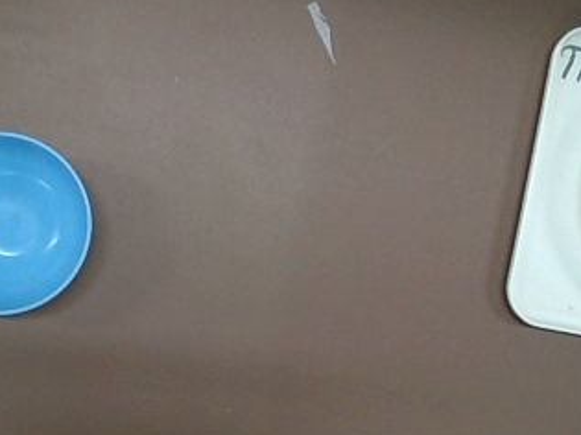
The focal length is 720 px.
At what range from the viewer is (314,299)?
60.7cm

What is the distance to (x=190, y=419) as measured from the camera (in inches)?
23.06

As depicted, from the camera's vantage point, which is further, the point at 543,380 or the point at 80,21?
the point at 543,380

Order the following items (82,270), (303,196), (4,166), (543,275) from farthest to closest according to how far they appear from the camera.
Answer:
(543,275)
(303,196)
(82,270)
(4,166)

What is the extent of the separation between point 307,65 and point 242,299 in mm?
203

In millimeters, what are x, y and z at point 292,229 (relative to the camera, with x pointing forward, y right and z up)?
(603, 0, -10)

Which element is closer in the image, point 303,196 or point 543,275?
point 303,196

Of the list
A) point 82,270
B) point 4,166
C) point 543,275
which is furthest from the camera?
point 543,275

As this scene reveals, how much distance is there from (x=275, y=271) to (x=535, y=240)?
0.759 ft

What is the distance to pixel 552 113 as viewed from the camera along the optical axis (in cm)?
64.8

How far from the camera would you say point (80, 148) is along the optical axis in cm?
56.8

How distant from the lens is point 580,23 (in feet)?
2.15

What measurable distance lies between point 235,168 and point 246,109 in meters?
0.05

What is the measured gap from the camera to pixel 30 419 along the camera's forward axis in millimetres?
560

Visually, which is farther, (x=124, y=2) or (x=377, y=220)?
(x=377, y=220)

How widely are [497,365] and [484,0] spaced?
31.8 cm

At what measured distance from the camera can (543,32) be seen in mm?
648

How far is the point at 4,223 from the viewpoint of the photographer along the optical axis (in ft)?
1.79

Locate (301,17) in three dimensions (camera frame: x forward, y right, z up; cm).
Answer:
(60.4, 0.8, 16.7)

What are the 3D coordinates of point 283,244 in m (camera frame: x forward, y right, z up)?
(0.601, -0.007, -0.023)

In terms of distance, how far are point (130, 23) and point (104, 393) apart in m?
0.30

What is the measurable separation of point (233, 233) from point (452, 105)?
0.22 metres

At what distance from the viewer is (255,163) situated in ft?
1.96
